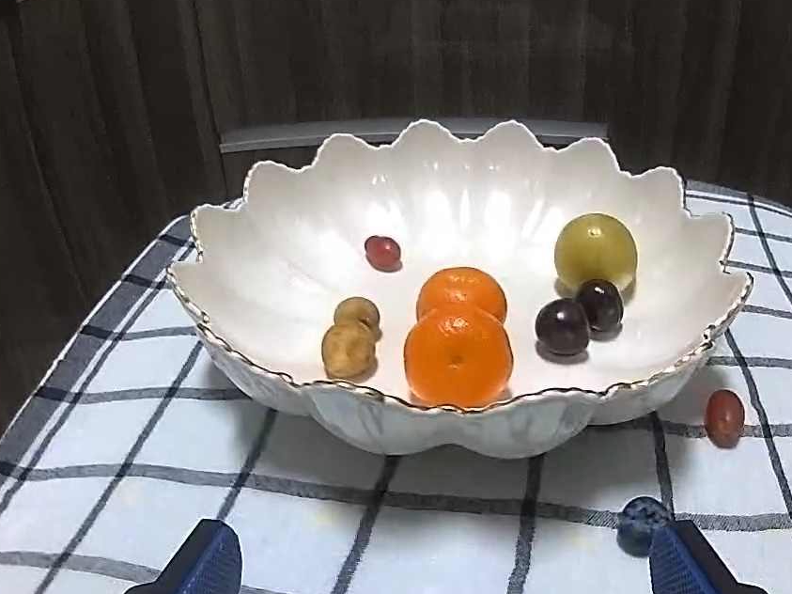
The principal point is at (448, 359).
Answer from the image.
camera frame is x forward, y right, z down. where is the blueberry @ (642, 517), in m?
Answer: [0.204, 0.075, 0.055]
